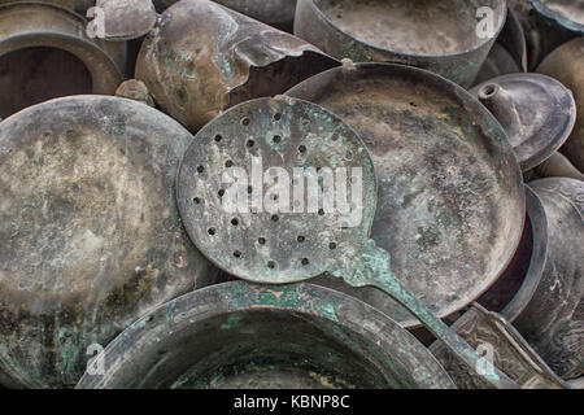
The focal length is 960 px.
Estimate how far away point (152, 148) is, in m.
0.43
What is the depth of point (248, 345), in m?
0.44
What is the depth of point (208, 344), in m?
0.42
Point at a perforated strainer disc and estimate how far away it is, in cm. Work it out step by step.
Location: (287, 230)
Endpoints: (201, 131), (515, 385)
Size in the image = sqrt((515 - 201)^2 + (385 - 131)^2) = 404 px
True size ≈ 18.0 cm
Depth = focal length * true size / size in the image = 960 * 18.0 / 404 = 42.8 cm
